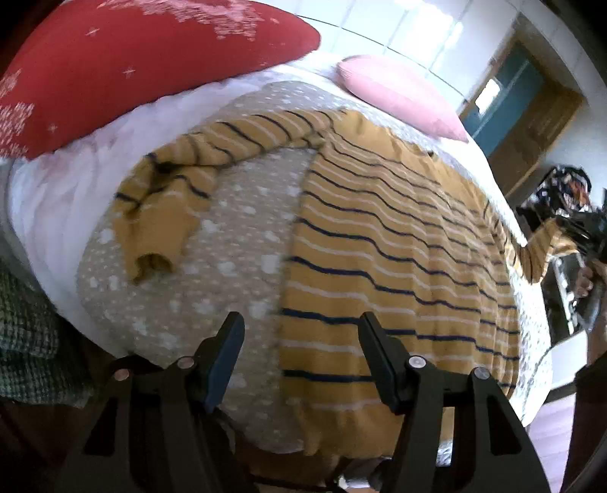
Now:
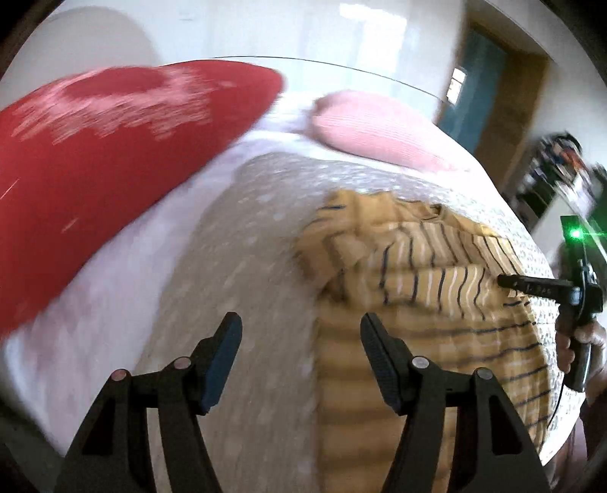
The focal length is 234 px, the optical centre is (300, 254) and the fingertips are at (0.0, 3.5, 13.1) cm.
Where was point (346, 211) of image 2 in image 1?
[352, 124]
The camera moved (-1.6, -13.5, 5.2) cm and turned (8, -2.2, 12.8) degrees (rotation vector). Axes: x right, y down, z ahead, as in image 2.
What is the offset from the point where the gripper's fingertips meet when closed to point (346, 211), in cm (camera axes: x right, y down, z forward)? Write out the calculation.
In image 1: (352, 124)
Lens distortion: too large to triangulate
Depth ≈ 33.5 cm
Right of the camera ≈ 6.8 cm
Down from the camera ≈ -6.4 cm
Offset = (right, down, depth) - fingertips = (6.8, -6.4, 33.5) - (0.0, 3.5, 13.1) = (6.8, -9.9, 20.4) cm
Would the fingertips close on that exact spot? no
